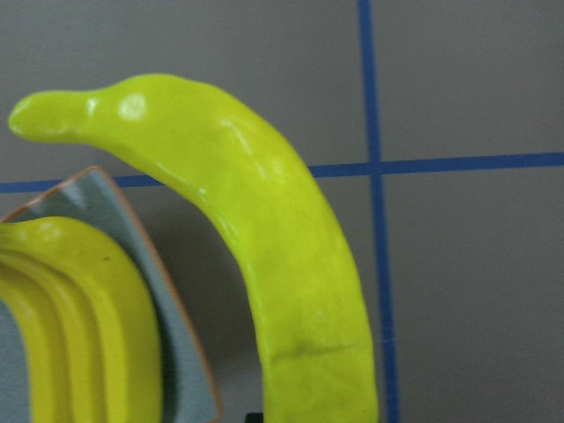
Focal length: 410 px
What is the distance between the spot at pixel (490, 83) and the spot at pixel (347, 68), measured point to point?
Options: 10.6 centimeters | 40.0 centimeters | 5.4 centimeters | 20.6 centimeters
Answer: 10.6 centimeters
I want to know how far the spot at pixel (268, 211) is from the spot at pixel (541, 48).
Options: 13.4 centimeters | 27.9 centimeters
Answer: 27.9 centimeters
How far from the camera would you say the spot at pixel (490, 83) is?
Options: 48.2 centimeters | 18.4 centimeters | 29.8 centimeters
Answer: 29.8 centimeters
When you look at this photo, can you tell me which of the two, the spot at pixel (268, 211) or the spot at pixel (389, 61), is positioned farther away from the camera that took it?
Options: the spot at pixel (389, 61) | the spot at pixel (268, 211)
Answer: the spot at pixel (389, 61)
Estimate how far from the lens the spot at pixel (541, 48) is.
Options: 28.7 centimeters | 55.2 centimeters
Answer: 28.7 centimeters
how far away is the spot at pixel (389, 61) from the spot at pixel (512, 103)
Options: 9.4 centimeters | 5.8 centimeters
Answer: 9.4 centimeters
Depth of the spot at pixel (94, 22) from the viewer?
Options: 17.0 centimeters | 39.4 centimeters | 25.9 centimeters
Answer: 39.4 centimeters
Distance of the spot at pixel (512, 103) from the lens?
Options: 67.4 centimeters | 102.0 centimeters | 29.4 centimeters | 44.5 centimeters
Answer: 29.4 centimeters
